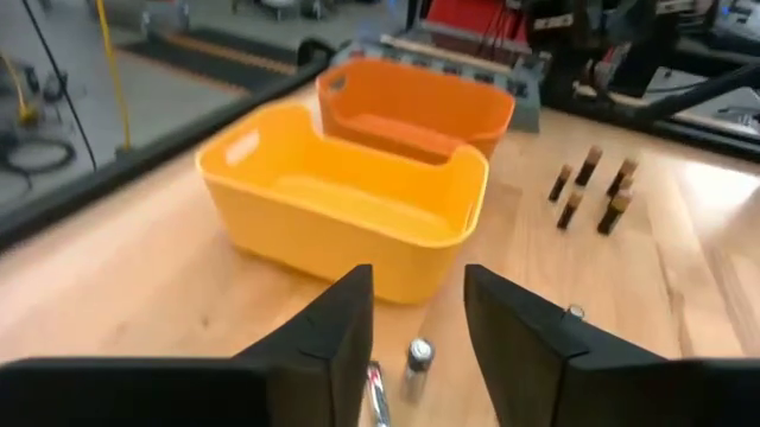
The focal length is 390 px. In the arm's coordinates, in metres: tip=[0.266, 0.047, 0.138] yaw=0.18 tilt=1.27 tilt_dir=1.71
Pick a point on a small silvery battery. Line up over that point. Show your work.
Small silvery battery: pixel (420, 354)
Going straight down, the gripper lands: below the image
Gap right in the image ≈ 0.023 m
Gap up in the image ≈ 0.043 m
Image right, in the arm's axes = (cos(yaw), sin(yaw)) = (cos(0.18), sin(0.18)) = (0.984, 0.179)
Image up, in the arm's axes = (-sin(yaw), cos(yaw)) = (-0.179, 0.984)
Move = gap right × image right + gap up × image up = 0.023 × (0.984, 0.179) + 0.043 × (-0.179, 0.984) = (0.015, 0.046) m
New position = tip + move = (0.266, 0.047) + (0.015, 0.046) = (0.281, 0.093) m
Distance to move = √(0.015² + 0.046²) = 0.048 m
Lined up already (within 0.02 m)? 0.048 ≥ 0.02, so no
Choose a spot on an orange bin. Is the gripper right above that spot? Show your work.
Orange bin: pixel (407, 110)
Going straight down, the gripper lands: below the image
Gap right in the image ≈ 0.036 m
Gap up in the image ≈ 0.408 m
Image right, in the arm's axes = (cos(yaw), sin(yaw)) = (cos(0.18), sin(0.18)) = (0.984, 0.179)
Image up, in the arm's axes = (-sin(yaw), cos(yaw)) = (-0.179, 0.984)
Move = gap right × image right + gap up × image up = 0.036 × (0.984, 0.179) + 0.408 × (-0.179, 0.984) = (-0.038, 0.408) m
New position = tip + move = (0.266, 0.047) + (-0.038, 0.408) = (0.228, 0.455) m
Distance to move = √((-0.038)² + 0.408²) = 0.410 m
Lined up (within 0.02 m)? 0.410 ≥ 0.02, so no
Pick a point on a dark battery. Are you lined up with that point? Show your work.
Dark battery: pixel (595, 153)
Going straight down, the gripper lands: below the image
Gap right in the image ≈ 0.244 m
Gap up in the image ≈ 0.314 m
Image right, in the arm's axes = (cos(yaw), sin(yaw)) = (cos(0.18), sin(0.18)) = (0.984, 0.179)
Image up, in the arm's axes = (-sin(yaw), cos(yaw)) = (-0.179, 0.984)
Move = gap right × image right + gap up × image up = 0.244 × (0.984, 0.179) + 0.314 × (-0.179, 0.984) = (0.184, 0.353) m
New position = tip + move = (0.266, 0.047) + (0.184, 0.353) = (0.450, 0.400) m
Distance to move = √(0.184² + 0.353²) = 0.398 m
Lined up (within 0.02 m)? 0.398 ≥ 0.02, so no
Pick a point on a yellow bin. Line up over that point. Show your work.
Yellow bin: pixel (312, 218)
Going straight down, the gripper lands: below the image
Gap right in the image ≈ -0.046 m
Gap up in the image ≈ 0.121 m
Image right, in the arm's axes = (cos(yaw), sin(yaw)) = (cos(0.18), sin(0.18)) = (0.984, 0.179)
Image up, in the arm's axes = (-sin(yaw), cos(yaw)) = (-0.179, 0.984)
Move = gap right × image right + gap up × image up = -0.046 × (0.984, 0.179) + 0.121 × (-0.179, 0.984) = (-0.067, 0.111) m
New position = tip + move = (0.266, 0.047) + (-0.067, 0.111) = (0.199, 0.158) m
Distance to move = √((-0.067)² + 0.111²) = 0.130 m
Lined up already (within 0.02 m)? 0.130 ≥ 0.02, so no
